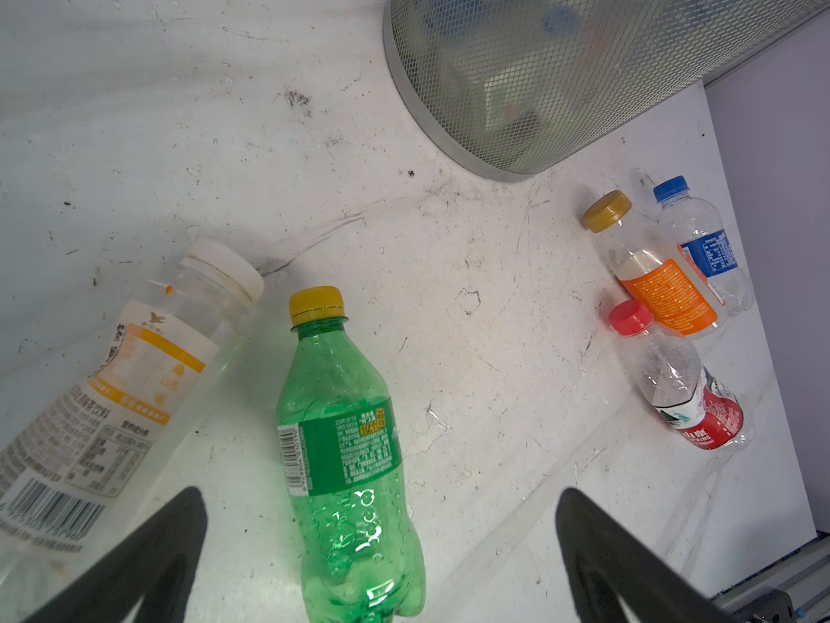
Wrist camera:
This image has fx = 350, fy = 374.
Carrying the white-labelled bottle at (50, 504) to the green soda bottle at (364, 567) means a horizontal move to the right in the frame.
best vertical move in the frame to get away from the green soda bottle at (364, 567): up
